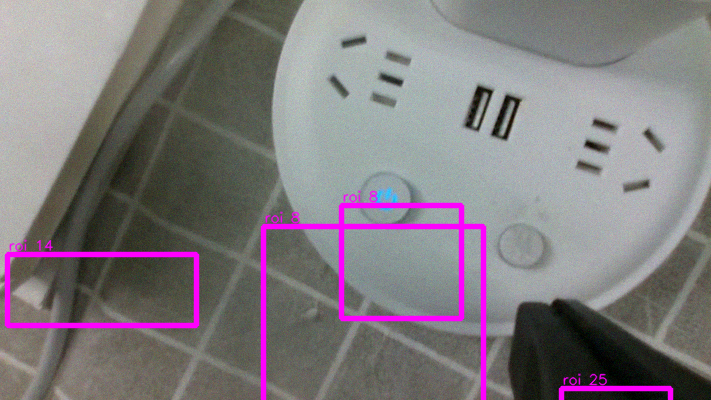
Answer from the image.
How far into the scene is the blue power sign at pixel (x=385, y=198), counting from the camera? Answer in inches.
approximately 5.9 inches
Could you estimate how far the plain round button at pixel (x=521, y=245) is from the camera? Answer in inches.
approximately 5.8 inches
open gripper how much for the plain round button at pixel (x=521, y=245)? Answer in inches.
approximately 0.6 inches
